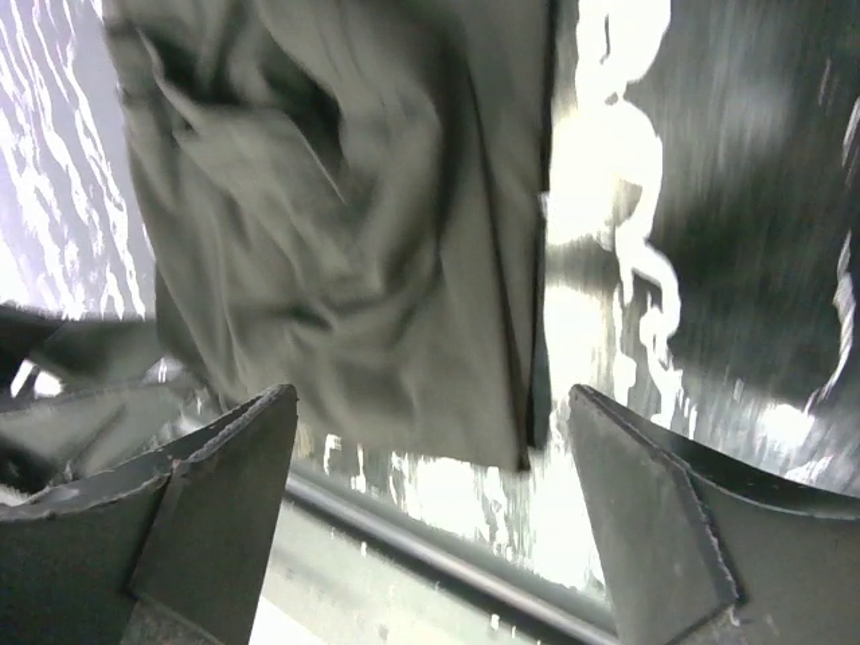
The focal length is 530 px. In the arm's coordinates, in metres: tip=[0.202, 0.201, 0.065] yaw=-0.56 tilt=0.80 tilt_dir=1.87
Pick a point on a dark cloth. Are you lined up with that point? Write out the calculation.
Dark cloth: pixel (339, 155)
Going straight down, the gripper lands at: (506, 348)
Offset right in the image ≈ -0.052 m
Offset up in the image ≈ 0.063 m
Image right, in the arm's axes = (cos(yaw), sin(yaw)) = (cos(-0.56), sin(-0.56)) = (0.847, -0.531)
Image up, in the arm's axes = (-sin(yaw), cos(yaw)) = (0.531, 0.847)
Move = offset right * image right + offset up * image up = -0.052 * (0.847, -0.531) + 0.063 * (0.531, 0.847) = (-0.011, 0.081) m
Goal = tip + move = (0.202, 0.201) + (-0.011, 0.081) = (0.191, 0.282) m
Distance to move = sqrt((-0.011)^2 + 0.081^2) = 0.082 m
Lined up (within 0.02 m)? 0.082 >= 0.02, so no
